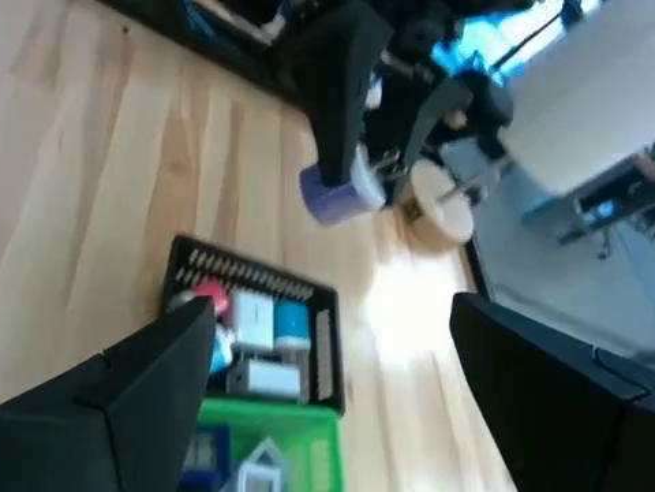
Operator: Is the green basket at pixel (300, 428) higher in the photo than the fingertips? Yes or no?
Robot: No.
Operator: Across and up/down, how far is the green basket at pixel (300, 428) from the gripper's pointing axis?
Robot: Left by 1.3 cm; down by 19.2 cm.
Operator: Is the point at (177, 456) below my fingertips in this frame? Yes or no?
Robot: Yes.
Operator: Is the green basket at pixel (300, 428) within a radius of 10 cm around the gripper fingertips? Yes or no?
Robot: No.
